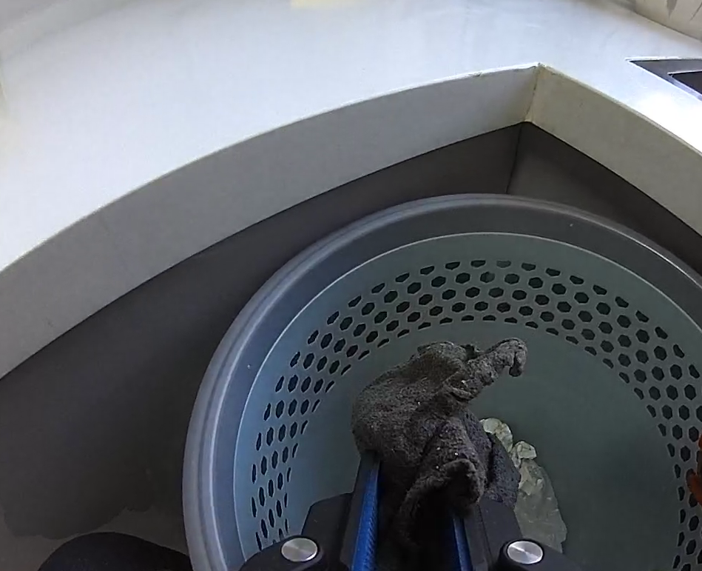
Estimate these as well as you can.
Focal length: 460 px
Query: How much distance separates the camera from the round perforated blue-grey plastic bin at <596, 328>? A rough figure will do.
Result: 0.24 metres
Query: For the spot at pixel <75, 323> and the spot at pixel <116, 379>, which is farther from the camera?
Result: the spot at pixel <116, 379>
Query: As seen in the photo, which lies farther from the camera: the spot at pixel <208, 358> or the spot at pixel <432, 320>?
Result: the spot at pixel <432, 320>
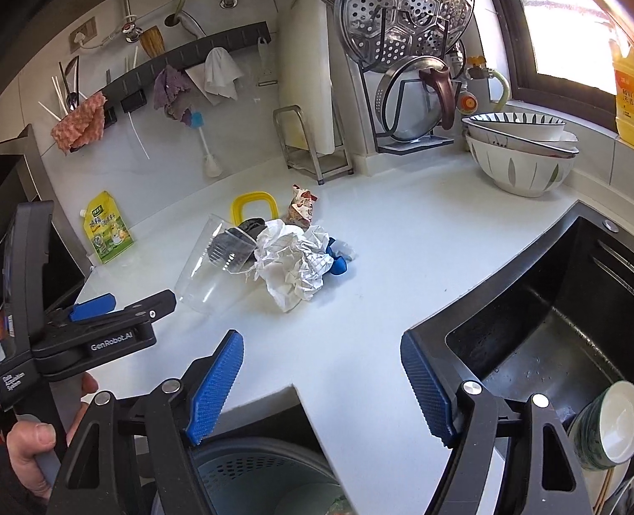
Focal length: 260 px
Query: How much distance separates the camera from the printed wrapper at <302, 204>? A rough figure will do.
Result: 0.37 metres
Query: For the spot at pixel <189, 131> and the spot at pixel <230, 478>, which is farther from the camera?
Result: the spot at pixel <189, 131>
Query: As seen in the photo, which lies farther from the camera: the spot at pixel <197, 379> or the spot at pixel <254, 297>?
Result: the spot at pixel <254, 297>
